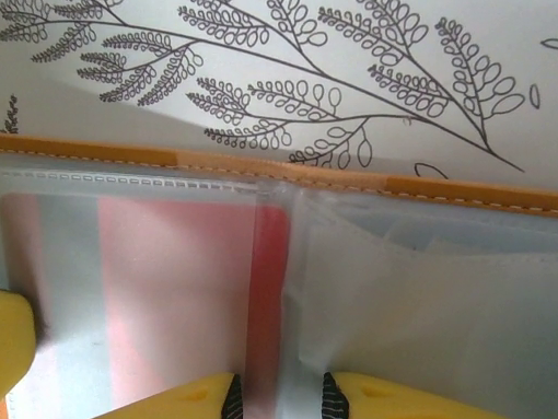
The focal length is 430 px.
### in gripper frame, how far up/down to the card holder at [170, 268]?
Up by 1.0in

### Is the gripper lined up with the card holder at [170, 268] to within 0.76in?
No

